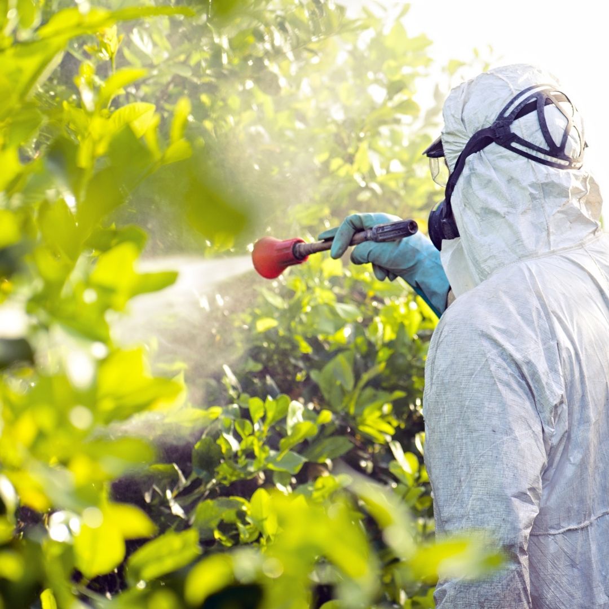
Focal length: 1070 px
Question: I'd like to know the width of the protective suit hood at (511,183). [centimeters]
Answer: 21.8 cm.

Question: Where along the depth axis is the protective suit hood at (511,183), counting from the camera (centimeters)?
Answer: 168.0 cm.

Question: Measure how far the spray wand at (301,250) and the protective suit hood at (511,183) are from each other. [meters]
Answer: 0.460 m.

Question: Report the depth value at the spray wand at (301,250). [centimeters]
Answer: 198.6 cm.

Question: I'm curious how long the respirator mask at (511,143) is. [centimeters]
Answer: 28.2 cm.

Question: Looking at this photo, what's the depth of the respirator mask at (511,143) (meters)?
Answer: 1.665 m.

